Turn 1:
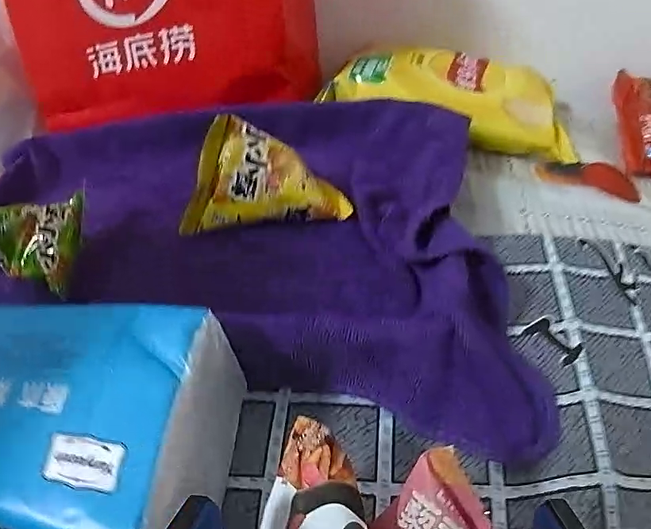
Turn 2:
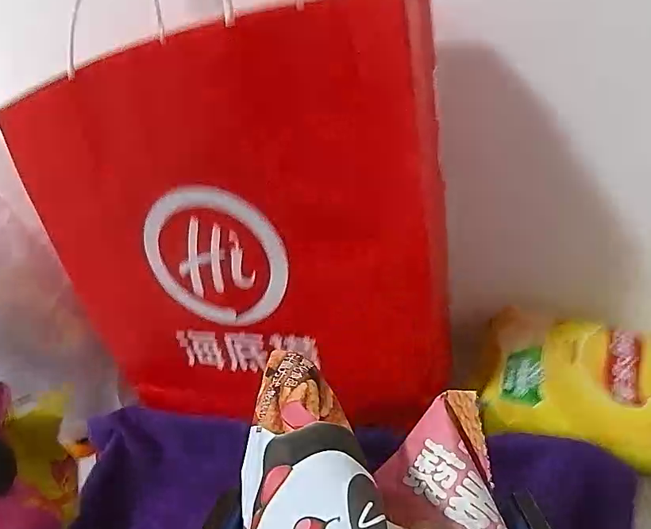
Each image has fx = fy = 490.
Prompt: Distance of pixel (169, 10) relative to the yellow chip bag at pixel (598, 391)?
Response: 37.4cm

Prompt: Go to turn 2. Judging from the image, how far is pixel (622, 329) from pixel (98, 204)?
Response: 34.7cm

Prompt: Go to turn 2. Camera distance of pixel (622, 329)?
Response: 30.2cm

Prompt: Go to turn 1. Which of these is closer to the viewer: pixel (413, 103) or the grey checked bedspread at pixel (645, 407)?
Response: the grey checked bedspread at pixel (645, 407)

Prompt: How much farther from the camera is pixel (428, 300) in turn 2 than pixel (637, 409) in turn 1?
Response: 5.6cm

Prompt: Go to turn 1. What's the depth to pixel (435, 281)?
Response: 19.2cm

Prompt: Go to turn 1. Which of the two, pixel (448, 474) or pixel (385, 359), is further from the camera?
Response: pixel (385, 359)

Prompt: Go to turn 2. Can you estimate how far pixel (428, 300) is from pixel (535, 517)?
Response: 14.8cm

